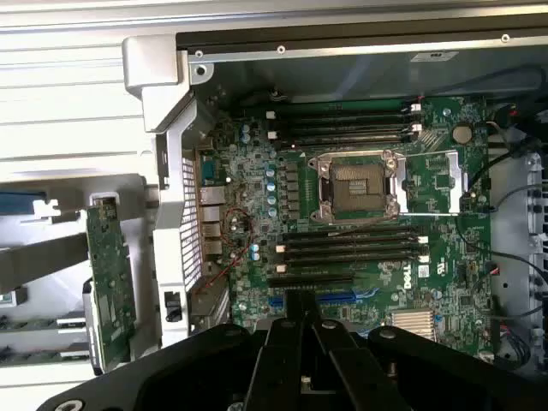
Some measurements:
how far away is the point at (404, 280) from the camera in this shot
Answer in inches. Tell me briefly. Looking through the camera, the point at (404, 280) is about 14.3 inches away.
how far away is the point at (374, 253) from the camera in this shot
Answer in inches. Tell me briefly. Looking through the camera, the point at (374, 253) is about 14.2 inches away.
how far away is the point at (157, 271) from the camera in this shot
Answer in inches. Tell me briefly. Looking through the camera, the point at (157, 271) is about 8.2 inches away.
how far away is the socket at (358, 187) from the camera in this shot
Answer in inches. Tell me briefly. Looking through the camera, the socket at (358, 187) is about 13.9 inches away.
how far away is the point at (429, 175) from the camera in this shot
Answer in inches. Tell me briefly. Looking through the camera, the point at (429, 175) is about 14.1 inches away.
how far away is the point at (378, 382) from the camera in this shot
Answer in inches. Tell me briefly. Looking through the camera, the point at (378, 382) is about 3.0 inches away.
